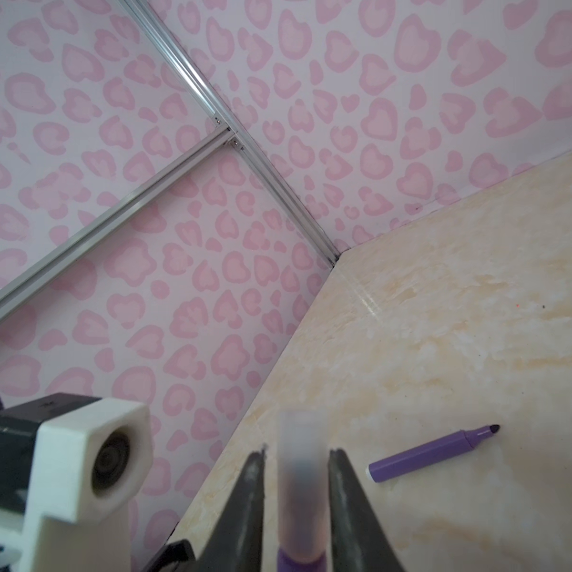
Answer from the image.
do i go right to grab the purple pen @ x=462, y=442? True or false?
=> true
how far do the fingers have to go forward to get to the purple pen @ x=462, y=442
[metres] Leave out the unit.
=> 0.118
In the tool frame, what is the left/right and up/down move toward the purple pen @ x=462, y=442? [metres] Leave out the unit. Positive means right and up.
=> 0.141, -0.136
